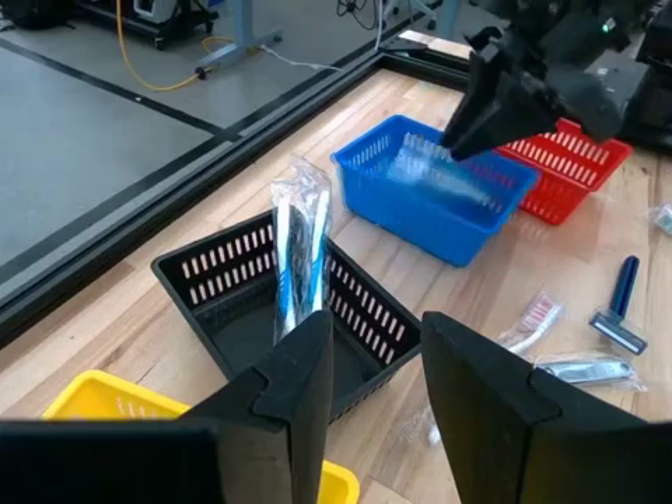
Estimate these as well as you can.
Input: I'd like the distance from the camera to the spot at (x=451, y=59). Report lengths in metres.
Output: 0.688
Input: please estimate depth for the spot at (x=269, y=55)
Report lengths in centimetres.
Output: 290.0
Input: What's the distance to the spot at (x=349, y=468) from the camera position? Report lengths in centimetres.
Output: 26.4
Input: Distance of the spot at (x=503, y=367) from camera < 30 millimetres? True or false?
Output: false
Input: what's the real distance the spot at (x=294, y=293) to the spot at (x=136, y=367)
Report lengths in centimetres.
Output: 11.7
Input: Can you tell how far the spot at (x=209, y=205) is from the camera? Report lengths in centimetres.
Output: 42.6
